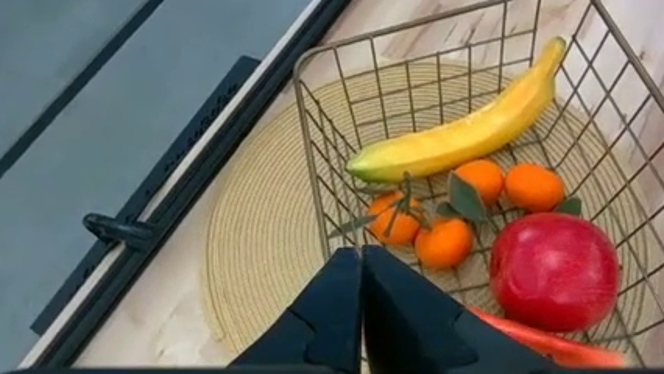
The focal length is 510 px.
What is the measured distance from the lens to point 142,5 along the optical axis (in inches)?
78.34

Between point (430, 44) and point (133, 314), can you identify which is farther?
point (430, 44)

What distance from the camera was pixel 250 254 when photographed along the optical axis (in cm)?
44.7

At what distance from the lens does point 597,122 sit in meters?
0.449

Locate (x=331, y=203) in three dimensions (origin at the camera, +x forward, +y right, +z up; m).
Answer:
(0.455, -0.001, -0.015)

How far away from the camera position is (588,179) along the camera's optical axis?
0.425 m

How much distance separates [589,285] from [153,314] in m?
0.341

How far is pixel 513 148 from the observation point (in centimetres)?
44.9

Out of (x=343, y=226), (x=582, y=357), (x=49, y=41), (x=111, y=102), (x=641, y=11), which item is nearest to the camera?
(x=582, y=357)

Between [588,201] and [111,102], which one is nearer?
[588,201]

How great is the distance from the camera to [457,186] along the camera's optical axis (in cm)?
39.5

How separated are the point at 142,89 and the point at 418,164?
156.9cm

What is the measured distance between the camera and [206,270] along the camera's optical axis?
44.7 centimetres

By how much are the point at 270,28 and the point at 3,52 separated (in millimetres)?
1157

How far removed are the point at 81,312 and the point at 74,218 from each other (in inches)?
49.31

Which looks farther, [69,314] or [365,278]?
[69,314]

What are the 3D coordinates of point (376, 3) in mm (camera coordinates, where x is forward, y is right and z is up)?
(572, 50, 208)

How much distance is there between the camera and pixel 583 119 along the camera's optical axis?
45.3 centimetres

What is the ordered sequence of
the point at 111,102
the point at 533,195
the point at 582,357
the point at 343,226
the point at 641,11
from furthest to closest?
the point at 111,102
the point at 641,11
the point at 343,226
the point at 533,195
the point at 582,357

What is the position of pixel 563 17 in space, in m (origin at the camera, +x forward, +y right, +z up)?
(0.511, 0.231, 0.170)

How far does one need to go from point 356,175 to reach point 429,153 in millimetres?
62

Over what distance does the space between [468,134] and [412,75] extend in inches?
5.01

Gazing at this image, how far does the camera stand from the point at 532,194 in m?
0.384
